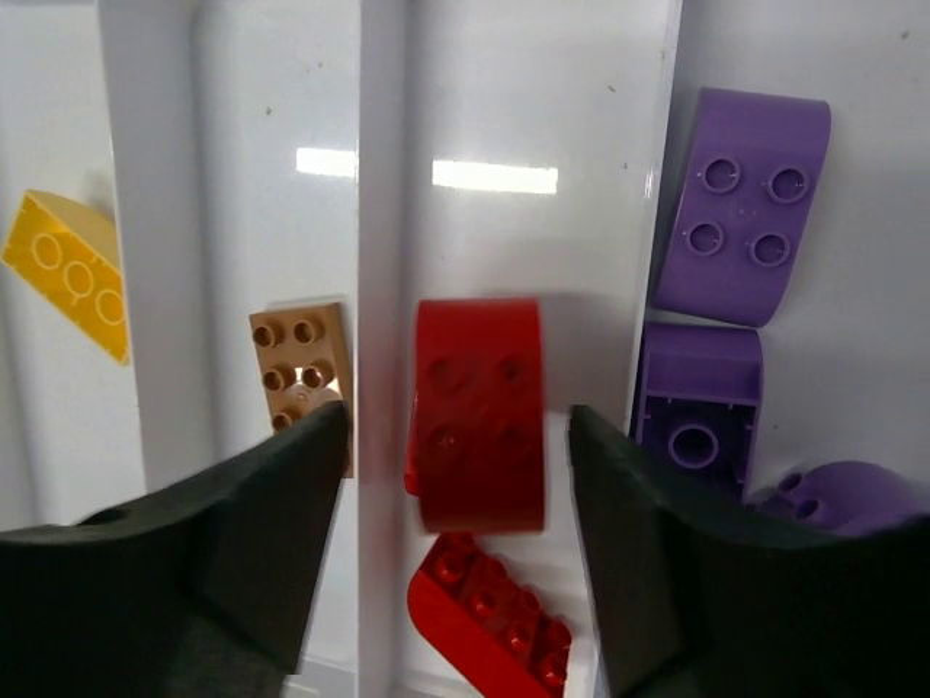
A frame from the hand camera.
Question: Under 10 in from my fingertips to the yellow brick? Reply YES or NO.
Answer: YES

